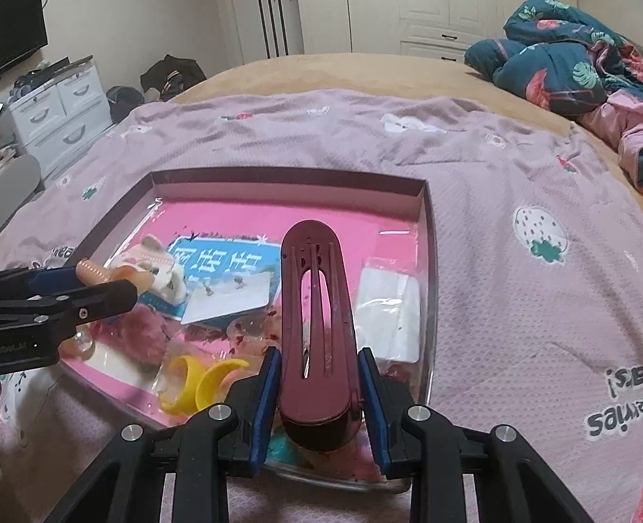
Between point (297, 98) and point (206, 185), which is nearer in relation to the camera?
point (206, 185)

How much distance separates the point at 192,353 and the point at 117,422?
80 millimetres

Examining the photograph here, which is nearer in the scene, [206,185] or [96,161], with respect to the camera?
[206,185]

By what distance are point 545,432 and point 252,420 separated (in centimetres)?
16.7

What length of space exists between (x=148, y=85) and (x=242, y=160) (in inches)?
81.00

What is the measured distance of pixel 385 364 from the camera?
0.143m

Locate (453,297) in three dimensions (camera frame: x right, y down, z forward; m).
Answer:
(0.091, 0.024, 0.188)

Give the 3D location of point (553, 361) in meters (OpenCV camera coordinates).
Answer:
(0.154, 0.063, 0.142)

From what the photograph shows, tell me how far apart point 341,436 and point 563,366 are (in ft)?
0.528

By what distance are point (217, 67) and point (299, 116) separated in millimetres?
2938

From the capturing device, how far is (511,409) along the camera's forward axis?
0.426ft

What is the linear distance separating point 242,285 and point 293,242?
0.070 m

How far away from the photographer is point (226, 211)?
11.19 inches

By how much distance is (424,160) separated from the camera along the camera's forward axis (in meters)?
0.317

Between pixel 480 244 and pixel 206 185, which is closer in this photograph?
pixel 480 244

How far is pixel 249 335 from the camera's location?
6.31 inches

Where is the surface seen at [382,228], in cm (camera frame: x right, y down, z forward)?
(5.3, -2.9, 25.1)

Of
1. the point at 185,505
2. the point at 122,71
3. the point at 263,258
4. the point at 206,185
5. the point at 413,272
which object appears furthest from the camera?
the point at 122,71

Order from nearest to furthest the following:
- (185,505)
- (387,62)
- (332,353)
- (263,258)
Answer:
(185,505) < (332,353) < (263,258) < (387,62)

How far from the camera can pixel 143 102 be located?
140.3 cm

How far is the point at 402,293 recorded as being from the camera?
0.176m

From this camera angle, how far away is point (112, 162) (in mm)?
423

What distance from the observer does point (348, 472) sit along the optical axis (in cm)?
11.7
